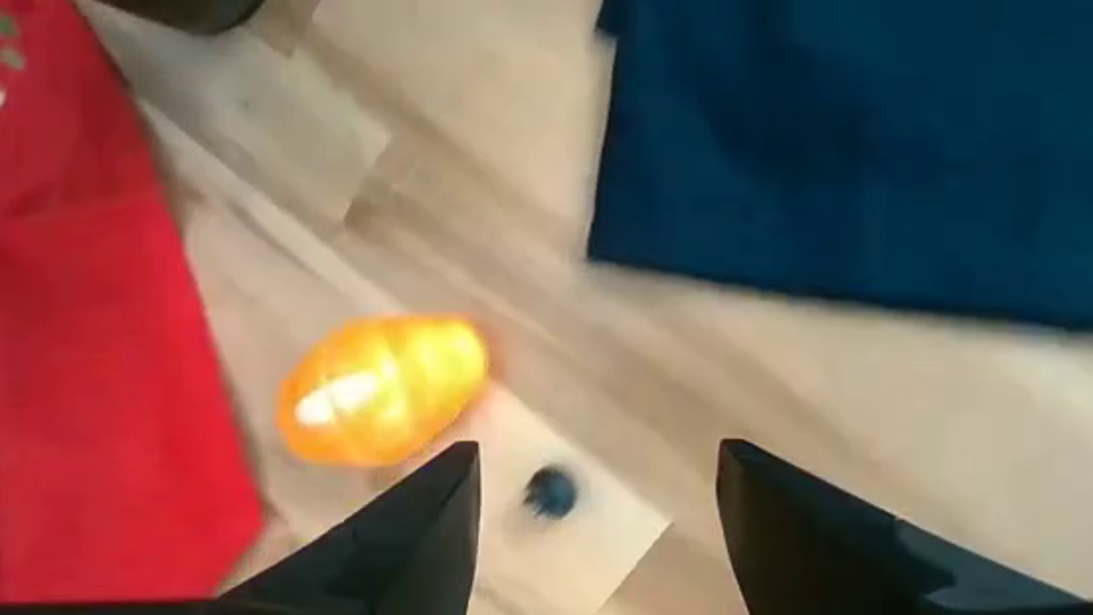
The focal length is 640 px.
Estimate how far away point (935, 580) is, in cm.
6.1
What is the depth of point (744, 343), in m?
0.180
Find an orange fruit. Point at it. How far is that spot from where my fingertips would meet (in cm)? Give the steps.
Where the fingertips would meet: at (609, 468), depth ≈ 10.9 cm
Orange fruit: at (380, 388), depth ≈ 18.0 cm
Ahead = object depth − fingertip depth = 18.0 − 10.9 = 7.1 cm
Right of the fingertips ≈ -5.7 cm
Down from the fingertips ≈ -1.0 cm
Distance = √(ahead² + right² + down²) = √(7.1² + (-5.7)² + (-1.0)²) = 9.2 cm
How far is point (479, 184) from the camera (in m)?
0.201
